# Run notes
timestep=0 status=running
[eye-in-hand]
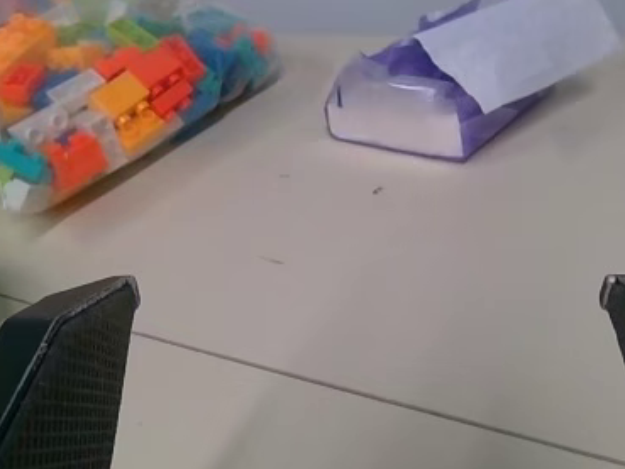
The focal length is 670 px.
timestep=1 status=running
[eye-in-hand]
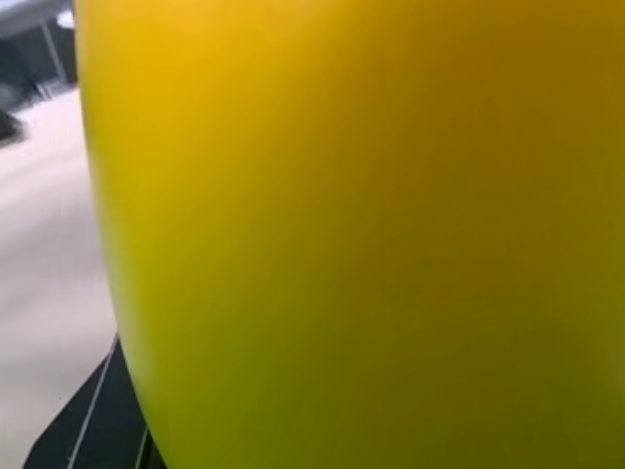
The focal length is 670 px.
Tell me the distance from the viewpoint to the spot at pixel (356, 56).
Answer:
1.8 in
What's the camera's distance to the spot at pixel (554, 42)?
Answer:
1.8 in
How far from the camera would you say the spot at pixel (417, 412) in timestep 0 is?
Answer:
8.9 in
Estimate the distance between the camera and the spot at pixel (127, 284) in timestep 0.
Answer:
3.9 in
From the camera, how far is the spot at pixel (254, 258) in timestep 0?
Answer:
12.5 in
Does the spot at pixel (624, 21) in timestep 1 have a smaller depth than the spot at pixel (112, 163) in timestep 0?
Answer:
yep
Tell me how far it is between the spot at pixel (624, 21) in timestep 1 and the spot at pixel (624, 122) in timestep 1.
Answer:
0.3 in
